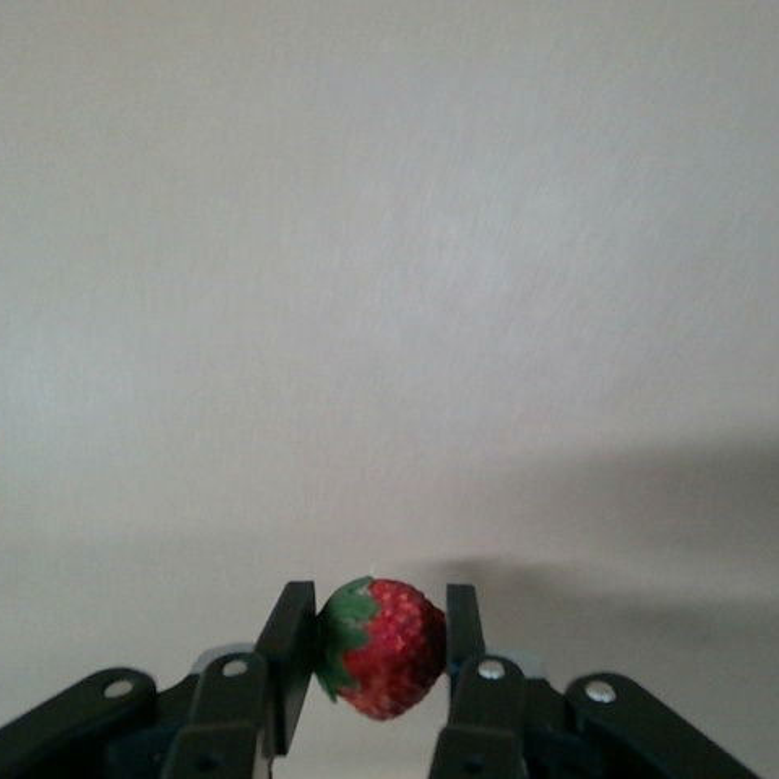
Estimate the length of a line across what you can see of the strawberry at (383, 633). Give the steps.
Physical span ≈ 3.1 cm
Edge pixels: (373, 719), (390, 579)
Apparent span = sqrt((390 - 373)^2 + (719 - 579)^2) = 141 px
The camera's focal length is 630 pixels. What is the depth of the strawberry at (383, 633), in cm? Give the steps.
Distance = focal length * physical span / apparent span = 630 * 3.1 / 141 = 13.9 cm
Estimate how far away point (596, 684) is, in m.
0.110
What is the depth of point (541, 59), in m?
0.192
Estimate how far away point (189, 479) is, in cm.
24.2
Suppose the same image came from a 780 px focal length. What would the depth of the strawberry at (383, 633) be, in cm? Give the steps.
Distance = focal length * physical span / apparent span = 780 * 3.1 / 141 = 17.1 cm
